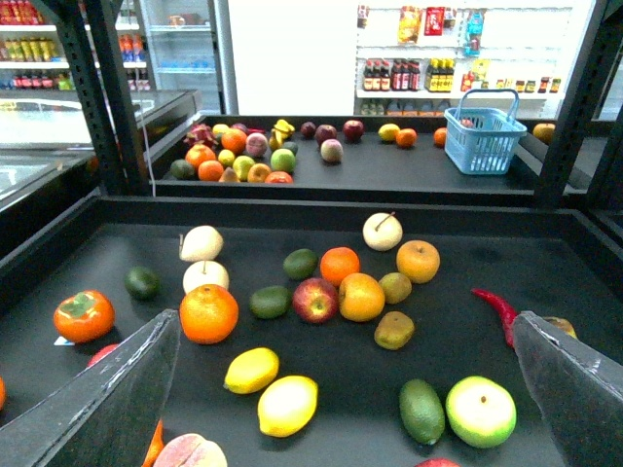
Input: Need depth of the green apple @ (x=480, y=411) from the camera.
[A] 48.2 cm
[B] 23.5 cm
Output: A
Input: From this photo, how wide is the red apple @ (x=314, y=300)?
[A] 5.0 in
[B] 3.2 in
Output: B
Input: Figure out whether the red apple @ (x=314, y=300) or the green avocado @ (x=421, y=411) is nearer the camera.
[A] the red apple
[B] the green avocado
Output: B
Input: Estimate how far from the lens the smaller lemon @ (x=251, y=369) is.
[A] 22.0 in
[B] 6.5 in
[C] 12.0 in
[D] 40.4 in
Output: A
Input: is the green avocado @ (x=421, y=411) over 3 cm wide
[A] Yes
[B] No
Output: A
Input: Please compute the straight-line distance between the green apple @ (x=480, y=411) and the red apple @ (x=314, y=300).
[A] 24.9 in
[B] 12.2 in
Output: B
